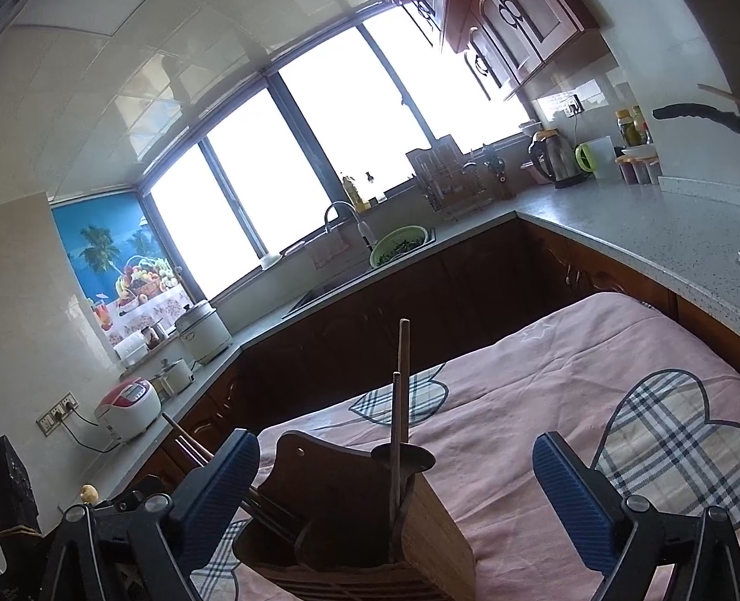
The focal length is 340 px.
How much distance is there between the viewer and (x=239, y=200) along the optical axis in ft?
7.073

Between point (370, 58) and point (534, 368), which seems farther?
point (370, 58)

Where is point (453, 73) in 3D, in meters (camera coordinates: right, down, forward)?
(0.475, -1.415, 1.673)

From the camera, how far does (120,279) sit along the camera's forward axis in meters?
1.758

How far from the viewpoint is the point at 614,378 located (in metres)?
0.305

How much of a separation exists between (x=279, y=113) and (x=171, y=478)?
2.113m

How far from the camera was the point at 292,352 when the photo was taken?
5.160ft

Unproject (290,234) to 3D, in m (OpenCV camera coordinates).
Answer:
(-0.536, -0.445, 2.189)

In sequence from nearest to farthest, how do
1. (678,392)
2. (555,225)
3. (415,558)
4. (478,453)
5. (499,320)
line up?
(415,558)
(678,392)
(478,453)
(555,225)
(499,320)

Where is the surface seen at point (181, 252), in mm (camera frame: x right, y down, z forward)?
(-1484, -408, 2325)

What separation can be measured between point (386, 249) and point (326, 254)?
17.29 inches

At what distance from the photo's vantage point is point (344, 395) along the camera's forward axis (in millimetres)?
1610

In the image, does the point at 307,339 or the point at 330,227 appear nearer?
the point at 307,339

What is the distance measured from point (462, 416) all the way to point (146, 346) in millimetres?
1900

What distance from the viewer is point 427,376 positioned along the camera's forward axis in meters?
0.548

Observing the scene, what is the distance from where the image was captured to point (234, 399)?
1416mm

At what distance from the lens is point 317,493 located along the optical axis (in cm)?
21.6

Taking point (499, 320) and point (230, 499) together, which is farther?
point (499, 320)

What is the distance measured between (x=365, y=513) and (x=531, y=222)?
1120mm

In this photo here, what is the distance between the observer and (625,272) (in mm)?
503

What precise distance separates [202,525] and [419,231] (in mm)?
1641

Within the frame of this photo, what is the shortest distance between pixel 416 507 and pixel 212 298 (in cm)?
245.4

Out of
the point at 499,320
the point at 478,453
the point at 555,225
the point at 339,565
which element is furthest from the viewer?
the point at 499,320
